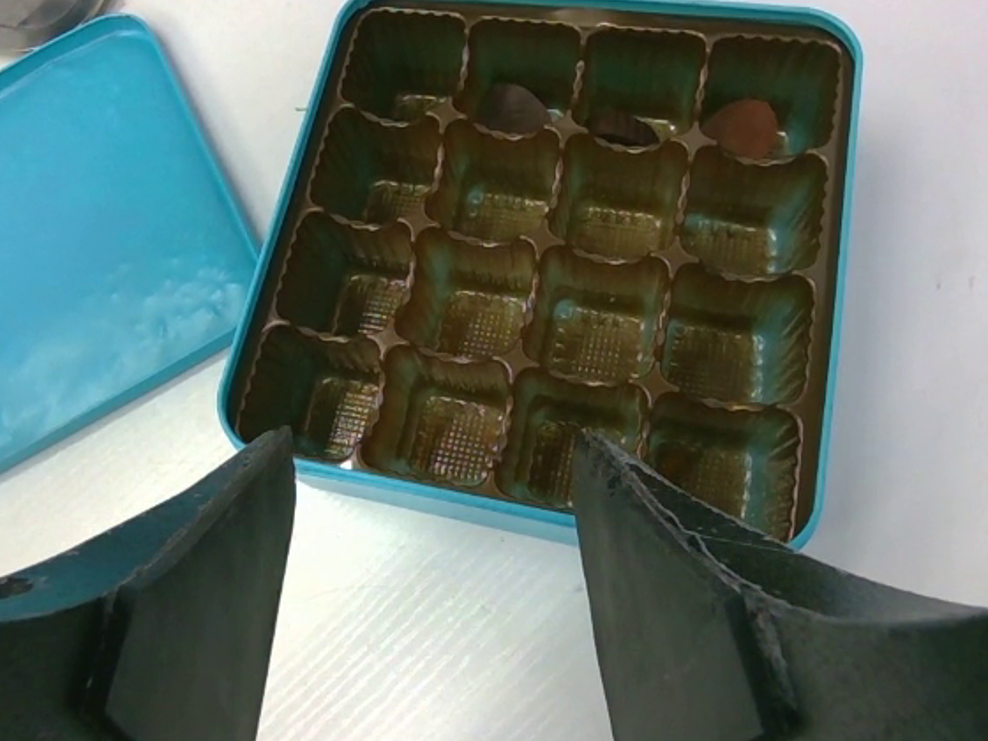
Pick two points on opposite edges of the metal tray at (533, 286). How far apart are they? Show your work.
Real size ≈ 18.0 cm
Edge pixels: (273, 235), (841, 280)
Apparent size = √((841 − 273)² + (280 − 235)²) = 570 px
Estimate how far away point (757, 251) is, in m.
0.28
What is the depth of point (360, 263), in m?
0.29
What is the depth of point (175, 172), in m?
0.34
